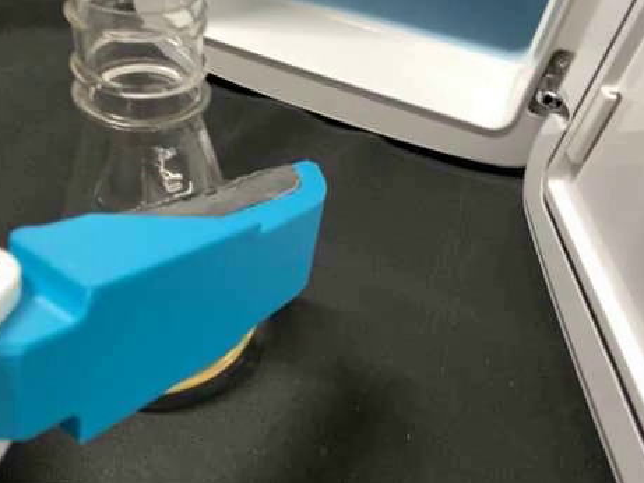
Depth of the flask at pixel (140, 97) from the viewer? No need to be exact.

about 16 centimetres

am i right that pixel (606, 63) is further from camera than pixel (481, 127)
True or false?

false

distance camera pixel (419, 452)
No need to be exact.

about 22 centimetres

